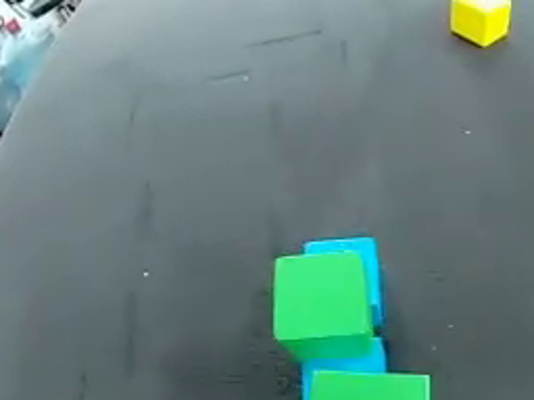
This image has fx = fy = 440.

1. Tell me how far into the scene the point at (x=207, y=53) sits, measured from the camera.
I'd say 34.8 centimetres.
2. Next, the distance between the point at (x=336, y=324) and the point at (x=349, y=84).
Just about 18.9 centimetres.
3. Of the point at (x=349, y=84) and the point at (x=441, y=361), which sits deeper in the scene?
Looks like the point at (x=349, y=84).
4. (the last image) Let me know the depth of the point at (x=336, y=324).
13.2 centimetres from the camera.
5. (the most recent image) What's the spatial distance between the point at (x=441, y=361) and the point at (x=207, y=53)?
Around 29.0 centimetres.
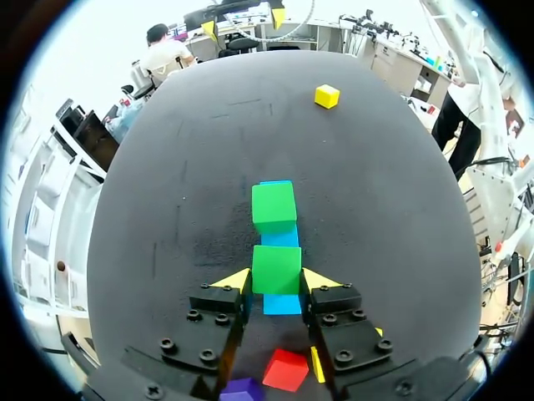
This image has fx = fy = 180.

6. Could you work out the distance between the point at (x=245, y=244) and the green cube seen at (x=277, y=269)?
About 7.2 centimetres, straight-line.
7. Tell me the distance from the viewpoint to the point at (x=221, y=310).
I'd say 6.8 centimetres.
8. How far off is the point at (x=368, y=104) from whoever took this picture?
Maybe 27.3 centimetres.
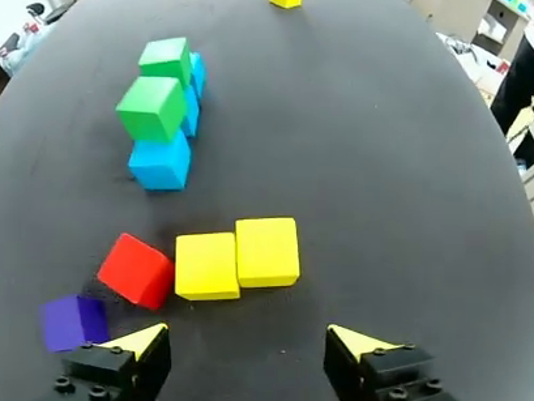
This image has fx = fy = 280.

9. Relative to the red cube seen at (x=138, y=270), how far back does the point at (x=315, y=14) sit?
by 17.2 centimetres
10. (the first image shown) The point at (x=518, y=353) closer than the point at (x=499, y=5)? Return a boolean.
True
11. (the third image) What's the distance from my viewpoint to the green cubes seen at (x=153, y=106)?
13.7 centimetres or so.
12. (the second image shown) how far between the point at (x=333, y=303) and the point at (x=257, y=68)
roughly 49.6 centimetres
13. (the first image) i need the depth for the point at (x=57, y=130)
Maybe 36.0 centimetres.
